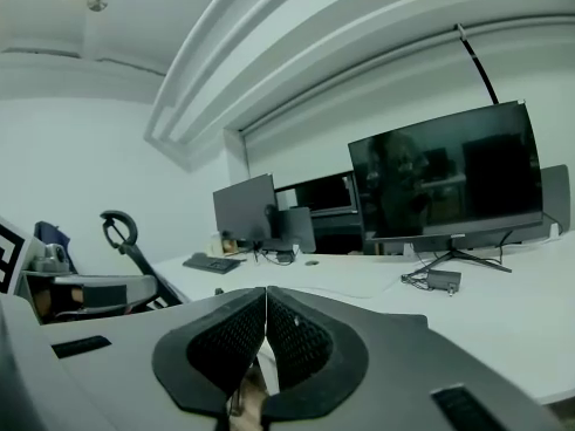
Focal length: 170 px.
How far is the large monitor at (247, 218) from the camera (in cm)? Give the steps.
Actual size ~ 34.8 cm
Endpoints: (242, 182), (250, 240)
Size in pixels = sqrt((250 - 242)**2 + (240 - 182)**2) = 59 px
Depth = focal length * actual size / size in pixels = 170 * 34.8 / 59 = 100.3 cm
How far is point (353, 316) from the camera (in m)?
0.063
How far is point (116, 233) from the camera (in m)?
1.272
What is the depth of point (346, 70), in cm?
82.8
